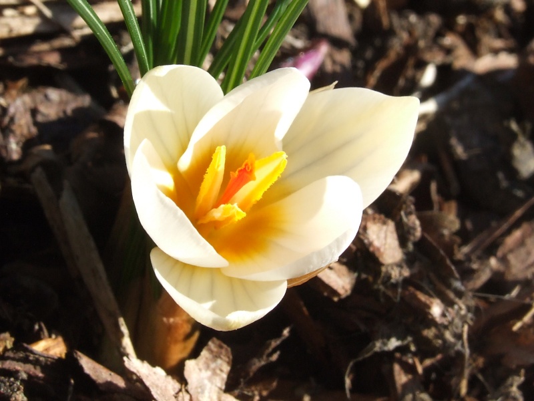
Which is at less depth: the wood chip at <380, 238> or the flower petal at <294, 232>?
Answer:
The flower petal is in front.
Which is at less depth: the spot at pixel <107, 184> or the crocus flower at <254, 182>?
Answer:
The crocus flower at <254, 182> is in front.
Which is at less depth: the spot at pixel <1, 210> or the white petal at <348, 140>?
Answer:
The white petal at <348, 140> is in front.
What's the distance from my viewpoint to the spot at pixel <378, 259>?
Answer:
Roughly 17.0 cm.
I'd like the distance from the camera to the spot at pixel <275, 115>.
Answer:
It's roughly 13.8 cm from the lens.
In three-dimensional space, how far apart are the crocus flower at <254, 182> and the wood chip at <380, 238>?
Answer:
Estimated: 4.0 cm.
